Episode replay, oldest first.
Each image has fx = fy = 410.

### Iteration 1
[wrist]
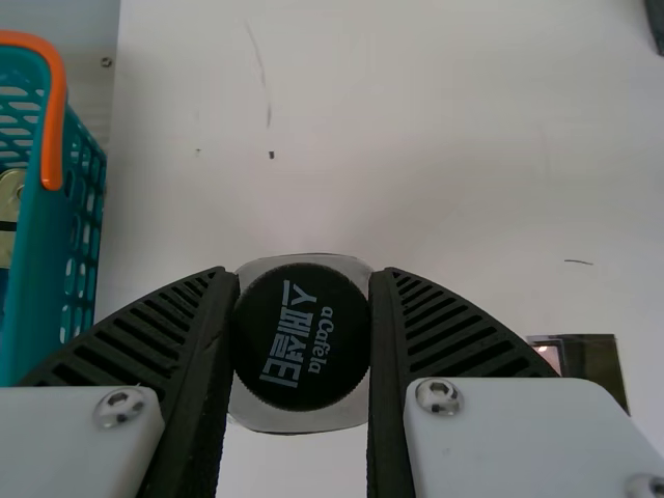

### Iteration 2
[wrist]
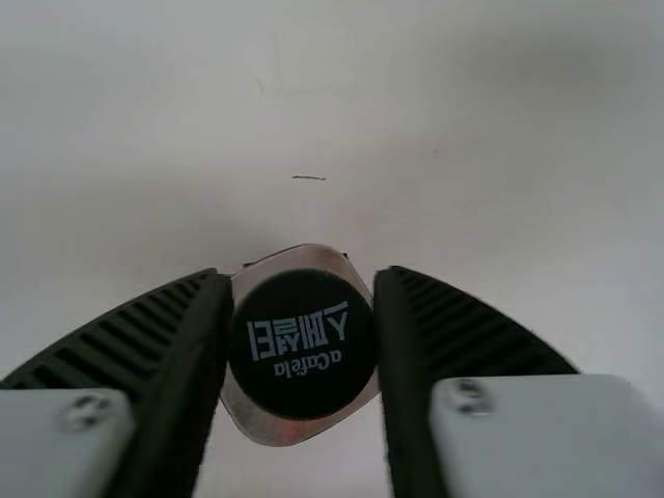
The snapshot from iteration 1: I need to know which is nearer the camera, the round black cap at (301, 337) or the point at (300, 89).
The closer one is the round black cap at (301, 337).
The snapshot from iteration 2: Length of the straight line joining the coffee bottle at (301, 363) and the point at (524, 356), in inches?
Best guess: 2.2 inches.
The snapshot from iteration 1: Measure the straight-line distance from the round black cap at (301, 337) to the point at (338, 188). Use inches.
About 8.7 inches, straight-line.
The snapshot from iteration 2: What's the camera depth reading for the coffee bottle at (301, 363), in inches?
Roughly 4.3 inches from the viewpoint.
